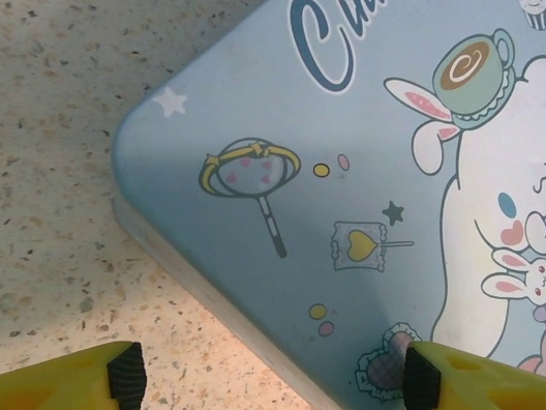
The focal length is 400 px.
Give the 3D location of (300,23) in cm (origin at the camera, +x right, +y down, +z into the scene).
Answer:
(0.6, -4.3, 9.6)

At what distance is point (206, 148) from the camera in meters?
0.081

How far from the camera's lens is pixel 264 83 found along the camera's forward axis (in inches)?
3.50

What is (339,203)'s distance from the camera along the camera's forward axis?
9.1 centimetres

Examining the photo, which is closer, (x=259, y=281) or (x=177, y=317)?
(x=259, y=281)

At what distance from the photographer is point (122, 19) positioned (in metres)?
0.153

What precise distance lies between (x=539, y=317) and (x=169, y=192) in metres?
0.107

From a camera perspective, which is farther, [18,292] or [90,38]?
[90,38]

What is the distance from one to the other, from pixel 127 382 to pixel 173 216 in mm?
38

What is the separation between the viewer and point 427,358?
8.0cm

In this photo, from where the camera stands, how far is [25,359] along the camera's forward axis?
4.91 inches

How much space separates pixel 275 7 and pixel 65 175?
0.091 m

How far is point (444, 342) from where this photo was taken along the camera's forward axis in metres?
0.099

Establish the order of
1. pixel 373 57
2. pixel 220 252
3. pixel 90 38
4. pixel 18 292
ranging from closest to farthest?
1. pixel 220 252
2. pixel 373 57
3. pixel 18 292
4. pixel 90 38

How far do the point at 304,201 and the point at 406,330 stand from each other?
4.0 cm

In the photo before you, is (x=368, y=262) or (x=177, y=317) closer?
(x=368, y=262)

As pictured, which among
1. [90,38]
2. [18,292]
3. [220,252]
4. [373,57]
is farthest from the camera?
[90,38]

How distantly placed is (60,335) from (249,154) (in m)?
0.096

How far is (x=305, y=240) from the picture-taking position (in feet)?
0.284

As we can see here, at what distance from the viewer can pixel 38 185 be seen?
13.4 centimetres

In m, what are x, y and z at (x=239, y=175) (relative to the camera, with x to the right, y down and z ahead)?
(-0.007, -0.006, 0.082)

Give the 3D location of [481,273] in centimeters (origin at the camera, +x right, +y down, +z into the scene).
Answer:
(5.4, 1.8, 10.5)

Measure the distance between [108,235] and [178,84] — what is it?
7.9 centimetres
